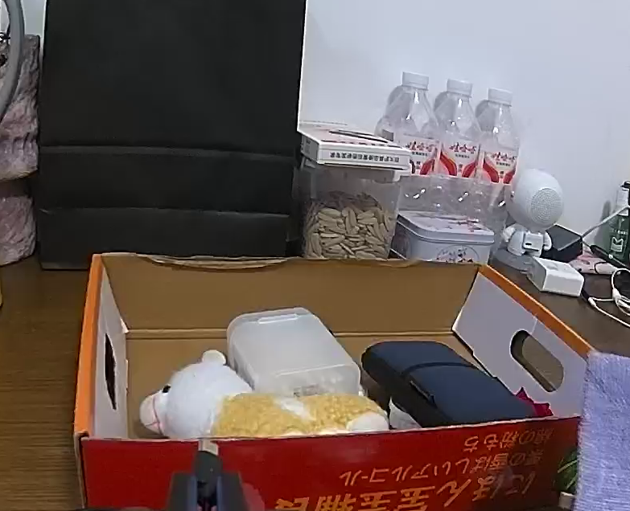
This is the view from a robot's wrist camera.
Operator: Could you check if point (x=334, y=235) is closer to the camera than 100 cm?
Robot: yes
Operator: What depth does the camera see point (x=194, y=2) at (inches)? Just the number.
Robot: 21.2
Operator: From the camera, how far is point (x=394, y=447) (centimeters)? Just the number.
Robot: 26.5
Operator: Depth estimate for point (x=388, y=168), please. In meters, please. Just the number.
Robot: 0.587
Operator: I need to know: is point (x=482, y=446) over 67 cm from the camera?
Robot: no
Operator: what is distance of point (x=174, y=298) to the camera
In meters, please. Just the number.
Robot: 0.452
